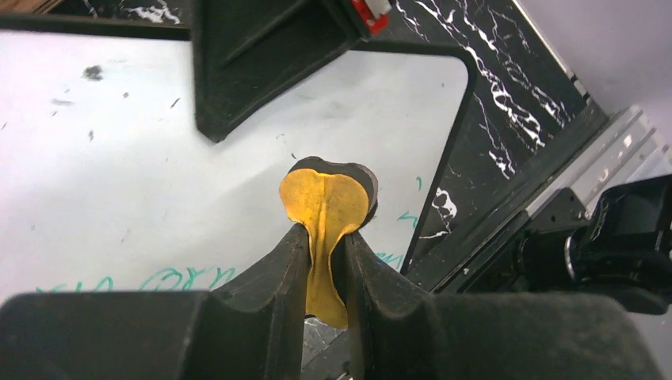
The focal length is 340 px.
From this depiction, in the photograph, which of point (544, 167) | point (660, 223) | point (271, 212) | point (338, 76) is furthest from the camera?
point (544, 167)

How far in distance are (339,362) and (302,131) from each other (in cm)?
20.1

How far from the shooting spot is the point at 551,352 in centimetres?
3.0

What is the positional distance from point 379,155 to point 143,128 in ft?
0.395

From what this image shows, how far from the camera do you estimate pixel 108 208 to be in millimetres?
168

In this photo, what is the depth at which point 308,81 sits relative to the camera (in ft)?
0.526

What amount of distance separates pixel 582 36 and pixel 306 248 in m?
0.532

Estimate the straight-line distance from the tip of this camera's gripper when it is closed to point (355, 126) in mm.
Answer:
64

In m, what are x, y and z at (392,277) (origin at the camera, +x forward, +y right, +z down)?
(0.089, 0.016, 0.022)

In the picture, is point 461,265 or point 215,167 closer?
point 215,167

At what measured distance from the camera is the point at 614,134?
0.441 meters

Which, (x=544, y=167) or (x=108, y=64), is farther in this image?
(x=544, y=167)

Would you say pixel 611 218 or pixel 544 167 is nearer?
pixel 611 218

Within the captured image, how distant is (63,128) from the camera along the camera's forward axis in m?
0.136

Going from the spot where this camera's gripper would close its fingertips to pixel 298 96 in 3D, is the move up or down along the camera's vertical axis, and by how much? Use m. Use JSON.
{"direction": "up", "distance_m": 0.064}

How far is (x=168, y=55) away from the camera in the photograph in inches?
5.20

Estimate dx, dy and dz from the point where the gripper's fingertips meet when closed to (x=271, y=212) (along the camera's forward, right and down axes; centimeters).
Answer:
(5.0, -3.2, -0.7)

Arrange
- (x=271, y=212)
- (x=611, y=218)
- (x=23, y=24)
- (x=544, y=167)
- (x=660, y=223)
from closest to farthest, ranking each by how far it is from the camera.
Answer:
(x=23, y=24), (x=271, y=212), (x=660, y=223), (x=611, y=218), (x=544, y=167)

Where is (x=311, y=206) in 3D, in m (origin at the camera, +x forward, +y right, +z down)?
(0.125, -0.007, 0.005)

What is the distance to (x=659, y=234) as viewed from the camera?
22.0 centimetres

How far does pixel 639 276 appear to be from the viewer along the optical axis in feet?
0.758

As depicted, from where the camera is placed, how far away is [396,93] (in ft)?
0.581

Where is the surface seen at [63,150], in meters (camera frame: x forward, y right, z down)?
(0.143, -0.113, -0.018)

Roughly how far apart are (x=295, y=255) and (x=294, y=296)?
0.084 ft

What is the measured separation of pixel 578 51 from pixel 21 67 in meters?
0.584

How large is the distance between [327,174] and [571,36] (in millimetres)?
512

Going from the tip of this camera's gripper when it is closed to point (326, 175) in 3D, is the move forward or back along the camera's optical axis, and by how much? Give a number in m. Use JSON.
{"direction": "back", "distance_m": 0.027}
